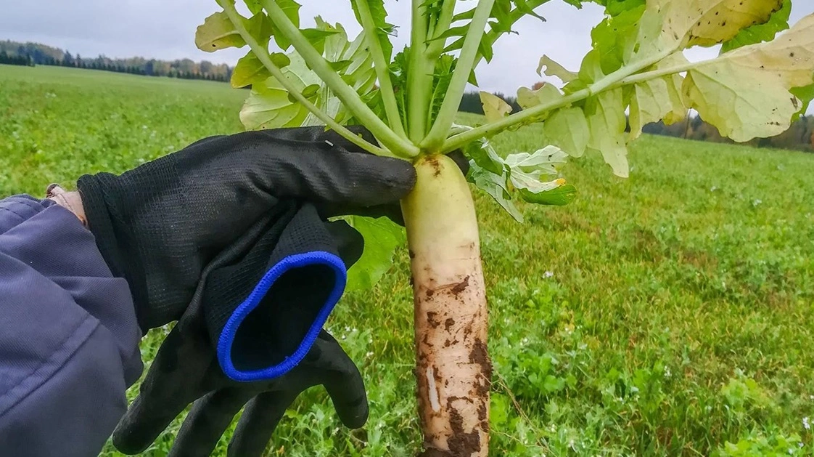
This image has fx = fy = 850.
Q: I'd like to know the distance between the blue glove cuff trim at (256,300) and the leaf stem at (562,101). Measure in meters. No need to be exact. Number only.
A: 0.22
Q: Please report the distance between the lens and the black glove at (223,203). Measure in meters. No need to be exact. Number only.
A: 0.46
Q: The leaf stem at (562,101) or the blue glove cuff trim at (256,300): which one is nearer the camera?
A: blue glove cuff trim
